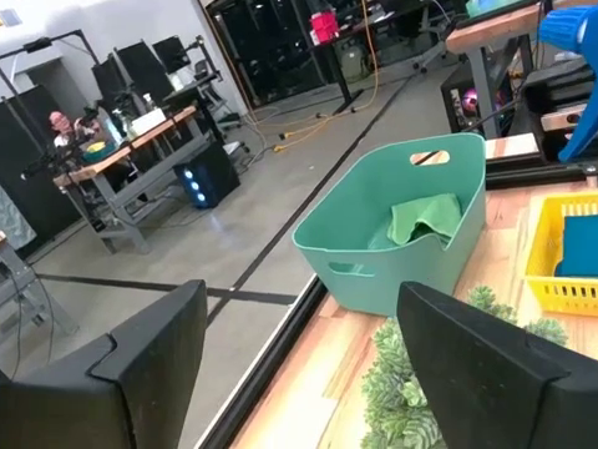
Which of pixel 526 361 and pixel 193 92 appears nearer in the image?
pixel 526 361

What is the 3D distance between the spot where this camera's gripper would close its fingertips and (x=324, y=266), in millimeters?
387

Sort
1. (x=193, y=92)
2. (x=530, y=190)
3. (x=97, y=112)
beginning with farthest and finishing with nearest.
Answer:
(x=193, y=92), (x=97, y=112), (x=530, y=190)

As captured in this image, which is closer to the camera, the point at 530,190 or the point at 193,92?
the point at 530,190

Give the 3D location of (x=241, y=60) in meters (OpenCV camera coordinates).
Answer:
(-0.807, -2.264, 5.539)

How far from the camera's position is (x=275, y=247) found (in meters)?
2.647

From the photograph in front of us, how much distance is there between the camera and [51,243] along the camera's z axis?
4907 millimetres

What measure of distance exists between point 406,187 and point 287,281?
1.653m

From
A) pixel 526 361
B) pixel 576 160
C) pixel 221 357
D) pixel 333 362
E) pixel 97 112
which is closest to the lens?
pixel 526 361

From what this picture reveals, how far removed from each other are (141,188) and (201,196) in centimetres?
58.0

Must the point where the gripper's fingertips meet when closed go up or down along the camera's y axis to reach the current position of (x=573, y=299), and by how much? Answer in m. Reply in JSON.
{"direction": "down", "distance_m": 0.052}

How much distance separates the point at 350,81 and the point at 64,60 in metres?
3.219

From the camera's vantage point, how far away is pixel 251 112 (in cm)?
573.7

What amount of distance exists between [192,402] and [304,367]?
1.464 meters

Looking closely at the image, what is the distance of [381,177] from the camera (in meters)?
0.674

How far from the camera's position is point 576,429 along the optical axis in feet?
0.181

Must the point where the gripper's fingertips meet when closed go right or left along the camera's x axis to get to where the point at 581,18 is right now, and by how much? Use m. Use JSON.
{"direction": "right", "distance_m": 0.137}

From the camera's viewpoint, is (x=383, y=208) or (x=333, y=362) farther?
(x=383, y=208)

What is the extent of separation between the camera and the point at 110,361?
6.0 centimetres

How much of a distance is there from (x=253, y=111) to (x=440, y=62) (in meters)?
2.522

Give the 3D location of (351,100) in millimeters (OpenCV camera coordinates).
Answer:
(615, -1461, 4822)

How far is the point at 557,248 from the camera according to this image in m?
0.477

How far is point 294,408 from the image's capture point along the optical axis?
0.444 metres

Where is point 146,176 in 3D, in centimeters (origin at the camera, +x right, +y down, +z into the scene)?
(-135.1, -42.4, 348.1)

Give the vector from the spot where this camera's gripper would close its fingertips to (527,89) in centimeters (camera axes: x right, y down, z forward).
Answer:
(12.8, -9.7, 12.9)

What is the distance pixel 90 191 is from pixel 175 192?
0.937m

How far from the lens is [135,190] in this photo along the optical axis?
338.8 centimetres
